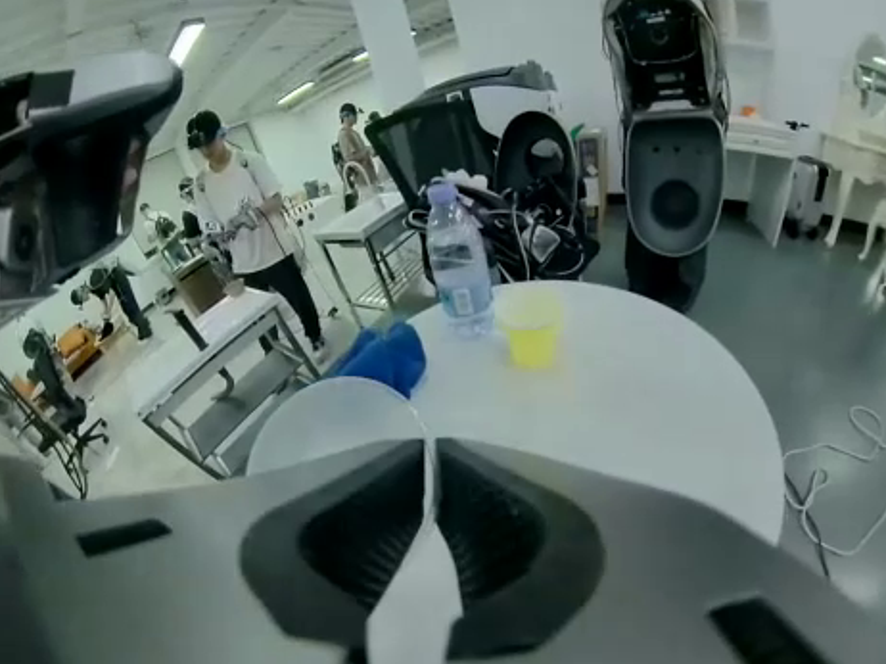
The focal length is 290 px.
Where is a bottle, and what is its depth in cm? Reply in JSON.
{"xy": [461, 260], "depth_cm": 32.0}
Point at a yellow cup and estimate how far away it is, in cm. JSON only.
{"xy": [530, 327], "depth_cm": 26.4}
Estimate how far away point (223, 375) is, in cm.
107.8
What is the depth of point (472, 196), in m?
0.689
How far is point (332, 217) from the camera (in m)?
4.100
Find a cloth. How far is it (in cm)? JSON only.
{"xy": [384, 357], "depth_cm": 31.5}
